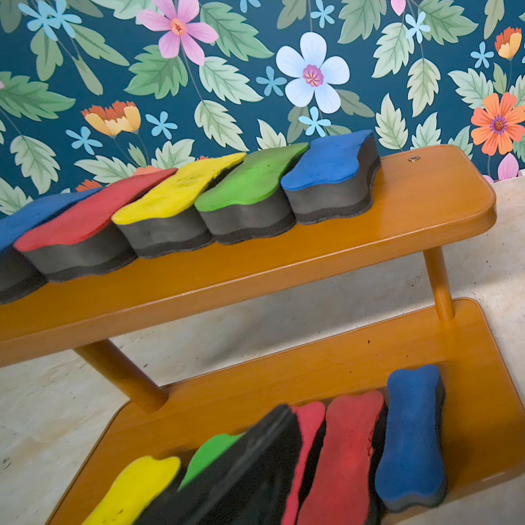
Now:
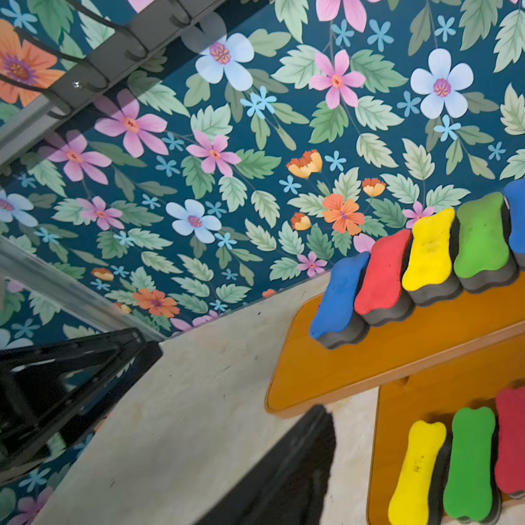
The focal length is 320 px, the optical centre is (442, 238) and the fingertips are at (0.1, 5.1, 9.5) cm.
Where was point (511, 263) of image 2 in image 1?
[278, 203]
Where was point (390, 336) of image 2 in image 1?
[72, 291]
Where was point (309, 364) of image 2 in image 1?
out of view
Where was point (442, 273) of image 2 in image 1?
[177, 206]
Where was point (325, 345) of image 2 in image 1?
out of view
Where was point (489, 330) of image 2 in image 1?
[217, 282]
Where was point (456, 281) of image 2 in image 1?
[198, 222]
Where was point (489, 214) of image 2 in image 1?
[281, 157]
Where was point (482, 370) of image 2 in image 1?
[271, 389]
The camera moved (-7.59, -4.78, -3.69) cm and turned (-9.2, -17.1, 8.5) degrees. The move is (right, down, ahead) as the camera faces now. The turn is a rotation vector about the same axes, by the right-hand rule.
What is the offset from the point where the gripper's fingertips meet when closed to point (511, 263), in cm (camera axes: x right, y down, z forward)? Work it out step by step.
Match in image 1: (278, 203)
Lens distortion: small
Without the rotation = (278, 203) rotated by (9.2, 17.1, -8.5) degrees = (376, 172)
Parallax in x = 376 - 511 = -135 px
Pixels from centre = 376 - 442 = -66 px
Depth = (focal length × move right - pixels from centre × move ahead) / parallax = (320 × (-7.59) - (-66) × (-3.69)) / (-135) = (-2428.8 - 243.54) / (-135) = -2672.34 / (-135) = 19.8 cm
Right of the camera ≈ 4.3 cm
Down from the camera ≈ 1.4 cm
Offset = (right, down, depth) - fingertips = (4.3, 1.4, 19.8) - (0.1, 5.1, 9.5) = (4.2, -3.7, 10.3) cm
Between the fingers? no
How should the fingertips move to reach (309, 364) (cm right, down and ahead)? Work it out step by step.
Match in image 1: out of view, so can't triangulate
Depth by eye ≈ 23.0 cm
Right of the camera ≈ -9.6 cm
Down from the camera ≈ 8.5 cm
Offset = (right, down, depth) - fingertips = (-9.6, 8.5, 23.0) - (0.1, 5.1, 9.5) = (-9.7, 3.4, 13.5) cm
Between the fingers? no
